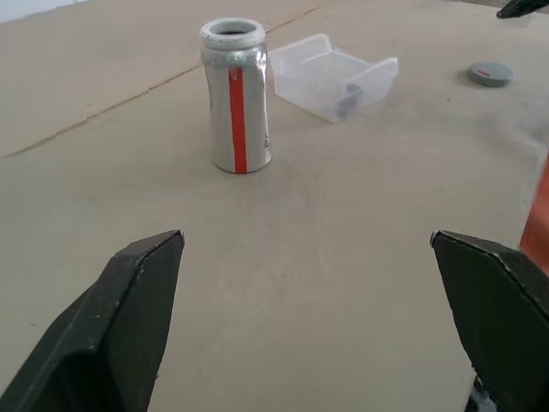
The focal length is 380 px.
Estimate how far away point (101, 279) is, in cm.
7.0
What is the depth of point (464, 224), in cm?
26.3
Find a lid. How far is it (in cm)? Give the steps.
Location: (490, 73)
Edges: (467, 74), (512, 74)
Apparent size = 512 - 467 = 45 px
Physical size ≈ 5.1 cm
Depth = focal length × physical size / apparent size = 380 × 5.1 / 45 = 43.1 cm
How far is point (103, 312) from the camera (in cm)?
6.3
